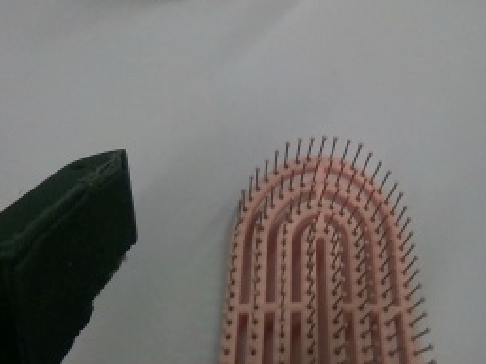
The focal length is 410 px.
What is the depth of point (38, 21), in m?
0.244
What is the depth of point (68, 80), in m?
0.221
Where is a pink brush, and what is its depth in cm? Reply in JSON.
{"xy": [324, 300], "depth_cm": 14.9}
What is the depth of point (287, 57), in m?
0.236
